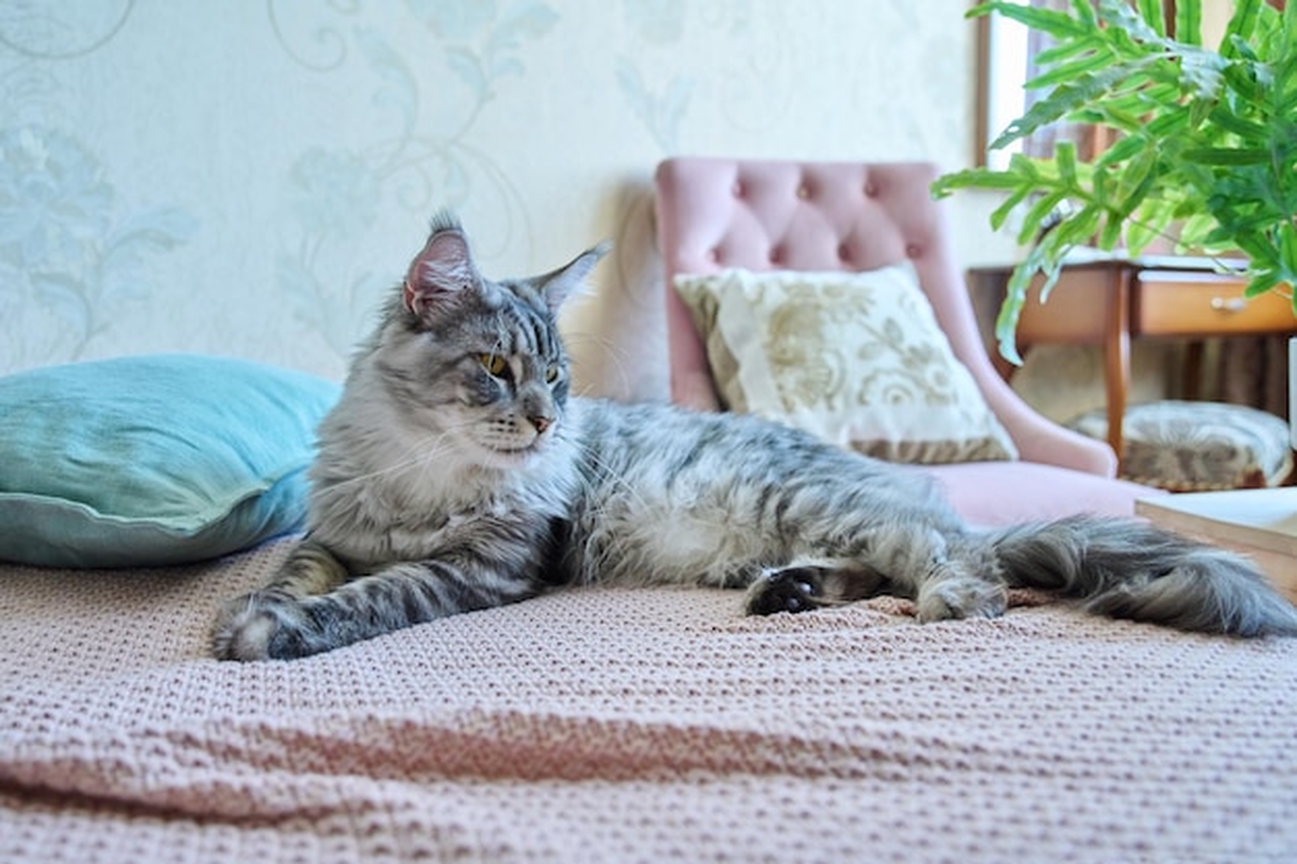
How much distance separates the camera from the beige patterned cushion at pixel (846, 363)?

173 cm

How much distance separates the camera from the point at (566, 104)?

189 cm

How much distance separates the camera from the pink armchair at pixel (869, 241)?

202 cm

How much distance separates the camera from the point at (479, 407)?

123 cm

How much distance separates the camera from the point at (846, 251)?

203 cm

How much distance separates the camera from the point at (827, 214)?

201 cm

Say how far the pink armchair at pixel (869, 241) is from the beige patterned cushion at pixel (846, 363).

36 cm

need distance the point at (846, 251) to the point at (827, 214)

7 cm

